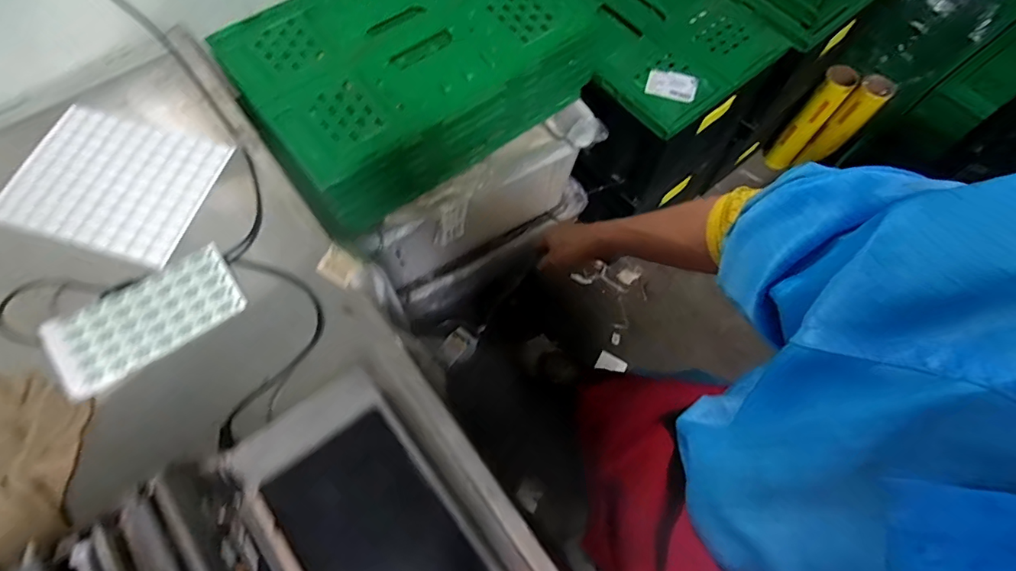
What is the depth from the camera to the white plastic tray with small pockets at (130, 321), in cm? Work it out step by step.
Edge pixels: (52, 367), (236, 281)
Actual size across the line of sight: about 26.5 cm
Size in pixels = sqrt((236 - 52)^2 + (367 - 281)^2) = 203 px
Focal length: about 480 px
Depth = focal length * actual size / size in pixels = 480 * 26.5 / 203 = 62.7 cm
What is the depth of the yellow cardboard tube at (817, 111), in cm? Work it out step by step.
Edge pixels: (850, 67), (769, 168)
Actual size across the line of sight: about 41.8 cm
Size in pixels = sqrt((850 - 769)^2 + (168 - 67)^2) = 129 px
Depth = focal length * actual size / size in pixels = 480 * 41.8 / 129 = 155.5 cm
